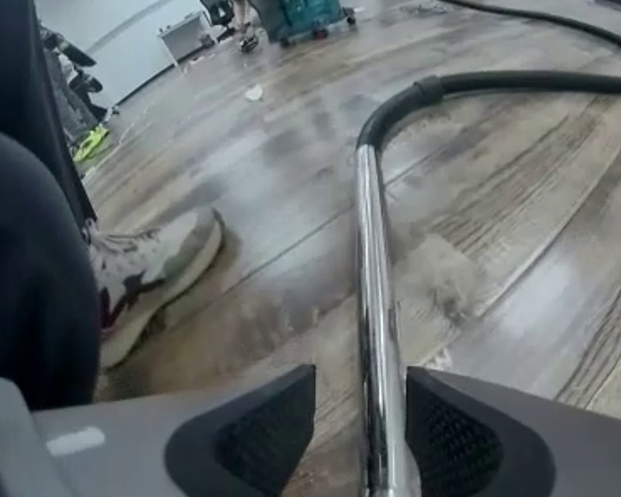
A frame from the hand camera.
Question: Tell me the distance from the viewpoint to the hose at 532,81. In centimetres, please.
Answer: 31.5

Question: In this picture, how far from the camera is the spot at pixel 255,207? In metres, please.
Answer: 0.395

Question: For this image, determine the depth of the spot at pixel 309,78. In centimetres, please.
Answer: 69.7

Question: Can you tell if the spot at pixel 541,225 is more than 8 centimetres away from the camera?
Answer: yes

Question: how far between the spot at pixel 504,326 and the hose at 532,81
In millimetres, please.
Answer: 481

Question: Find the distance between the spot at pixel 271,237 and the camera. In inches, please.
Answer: 13.5

